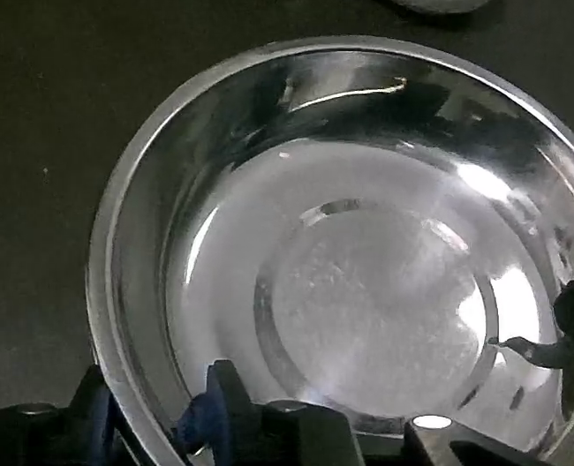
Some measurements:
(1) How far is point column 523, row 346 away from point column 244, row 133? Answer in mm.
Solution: around 111 mm
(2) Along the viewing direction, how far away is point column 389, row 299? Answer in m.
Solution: around 0.201 m
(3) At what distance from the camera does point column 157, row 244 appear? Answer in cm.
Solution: around 18.2 cm
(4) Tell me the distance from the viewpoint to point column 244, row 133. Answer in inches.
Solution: around 8.1 in
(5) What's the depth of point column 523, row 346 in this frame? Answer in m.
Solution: around 0.199 m
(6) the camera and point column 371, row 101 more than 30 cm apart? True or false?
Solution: false
